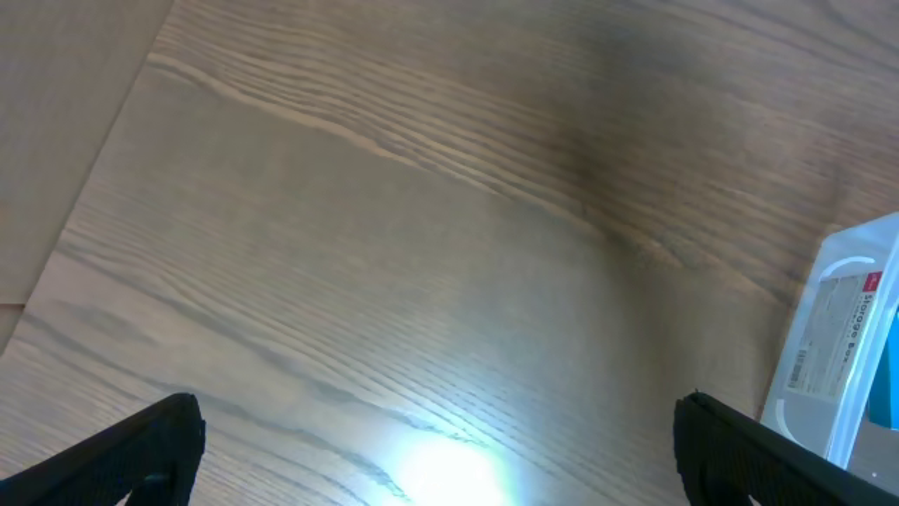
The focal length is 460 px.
end effector approach distance the container at [844, 315] (inches) = 7
the container at [844, 315] left/right of gripper = right
